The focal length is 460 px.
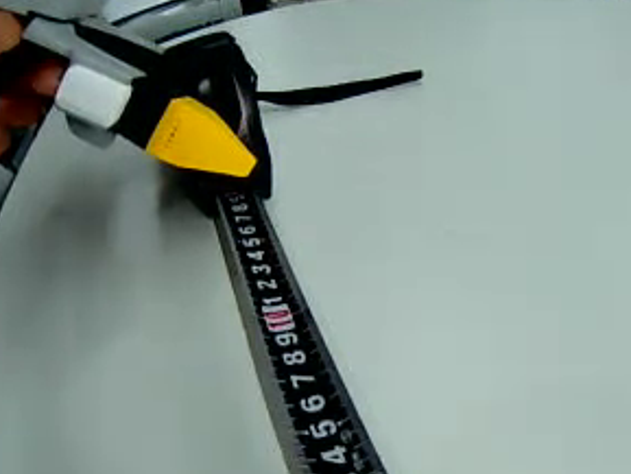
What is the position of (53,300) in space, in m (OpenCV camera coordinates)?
(-0.142, 0.025, 0.220)

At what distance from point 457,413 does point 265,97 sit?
0.268m

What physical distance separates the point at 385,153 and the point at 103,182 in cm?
19.2

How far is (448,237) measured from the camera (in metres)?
0.203

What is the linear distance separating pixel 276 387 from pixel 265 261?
0.062 metres

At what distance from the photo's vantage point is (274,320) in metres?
0.167

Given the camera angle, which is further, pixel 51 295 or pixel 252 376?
pixel 51 295

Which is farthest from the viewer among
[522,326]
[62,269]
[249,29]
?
[249,29]

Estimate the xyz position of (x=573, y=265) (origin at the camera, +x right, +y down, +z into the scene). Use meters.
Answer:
(0.112, 0.008, 0.180)

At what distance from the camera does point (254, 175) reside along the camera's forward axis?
0.224 metres

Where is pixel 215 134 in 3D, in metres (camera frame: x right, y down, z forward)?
(-0.045, -0.047, 0.202)

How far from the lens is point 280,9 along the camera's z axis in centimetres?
61.9

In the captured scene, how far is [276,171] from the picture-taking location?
265 millimetres

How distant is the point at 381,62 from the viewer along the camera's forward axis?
38.7 centimetres

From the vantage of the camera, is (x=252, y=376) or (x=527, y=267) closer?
(x=252, y=376)

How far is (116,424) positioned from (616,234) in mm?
239

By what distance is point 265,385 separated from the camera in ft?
0.509

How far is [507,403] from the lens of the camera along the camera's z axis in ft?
0.452

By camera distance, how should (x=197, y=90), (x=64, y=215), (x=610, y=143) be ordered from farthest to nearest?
(x=64, y=215)
(x=610, y=143)
(x=197, y=90)

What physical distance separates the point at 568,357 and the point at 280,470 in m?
0.111

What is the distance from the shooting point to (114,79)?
0.602 feet

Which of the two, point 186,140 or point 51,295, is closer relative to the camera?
point 186,140

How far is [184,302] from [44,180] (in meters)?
0.234
